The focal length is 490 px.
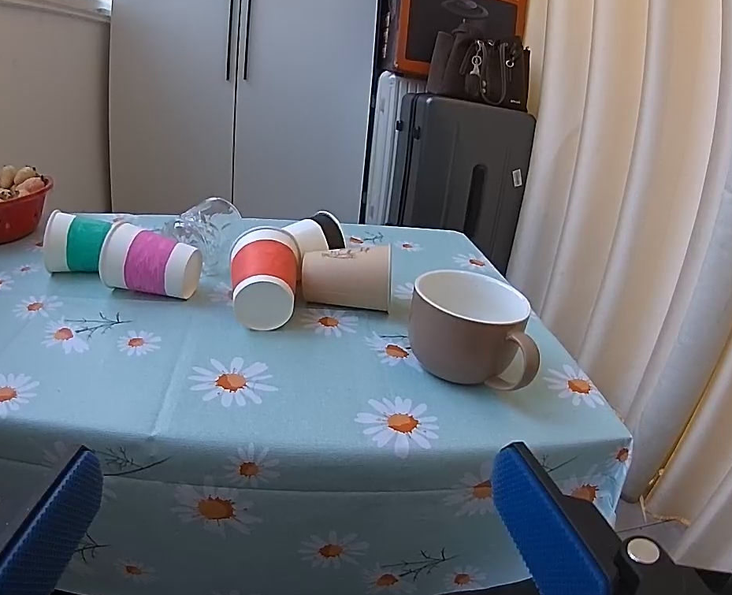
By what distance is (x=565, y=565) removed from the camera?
7.6 cm

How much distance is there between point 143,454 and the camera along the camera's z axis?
0.284 metres

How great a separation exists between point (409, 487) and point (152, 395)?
0.644 feet

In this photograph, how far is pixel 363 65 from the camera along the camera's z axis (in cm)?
162.1

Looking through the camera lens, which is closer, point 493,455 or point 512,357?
point 493,455

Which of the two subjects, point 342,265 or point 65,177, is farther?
point 65,177

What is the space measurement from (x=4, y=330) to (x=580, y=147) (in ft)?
4.104

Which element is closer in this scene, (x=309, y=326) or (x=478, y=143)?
(x=309, y=326)

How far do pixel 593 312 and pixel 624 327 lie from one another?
0.381 feet

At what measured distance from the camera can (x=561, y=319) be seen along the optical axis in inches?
48.58

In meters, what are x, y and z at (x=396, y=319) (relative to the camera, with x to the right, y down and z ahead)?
(0.031, 0.022, 0.482)

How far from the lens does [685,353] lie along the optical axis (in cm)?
71.4

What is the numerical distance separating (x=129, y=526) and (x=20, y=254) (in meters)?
0.417

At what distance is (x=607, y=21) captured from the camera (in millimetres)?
923

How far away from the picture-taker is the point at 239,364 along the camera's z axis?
14.79 inches

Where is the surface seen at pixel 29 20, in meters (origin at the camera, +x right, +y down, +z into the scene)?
(-0.878, -0.786, 0.923)

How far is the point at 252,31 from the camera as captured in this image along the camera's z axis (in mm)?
1515

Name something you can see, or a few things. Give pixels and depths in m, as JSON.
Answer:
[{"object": "green-banded cup", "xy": [78, 241], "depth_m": 0.458}, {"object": "daisy tablecloth", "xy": [175, 377], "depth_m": 0.346}, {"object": "taupe mug", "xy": [470, 328], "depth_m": 0.351}, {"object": "orange-banded cup", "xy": [265, 277], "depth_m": 0.408}, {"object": "tan cup", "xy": [348, 279], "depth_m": 0.462}, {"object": "pink-banded cup", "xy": [151, 261], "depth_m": 0.431}]
